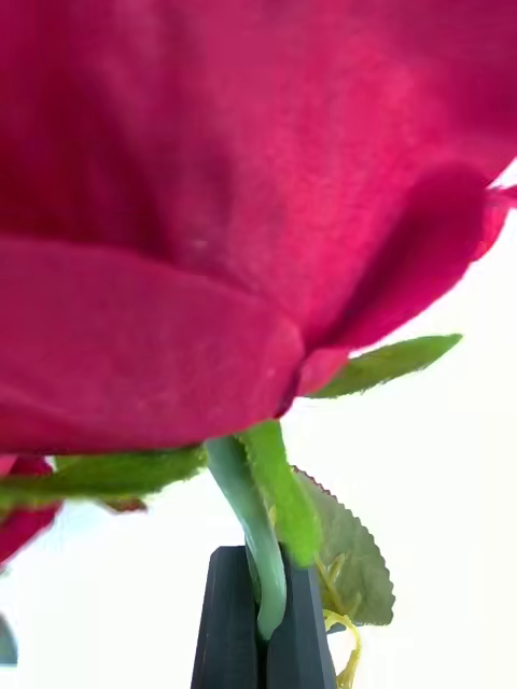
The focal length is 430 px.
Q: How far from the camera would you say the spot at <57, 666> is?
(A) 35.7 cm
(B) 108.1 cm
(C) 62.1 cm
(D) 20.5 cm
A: (D) 20.5 cm
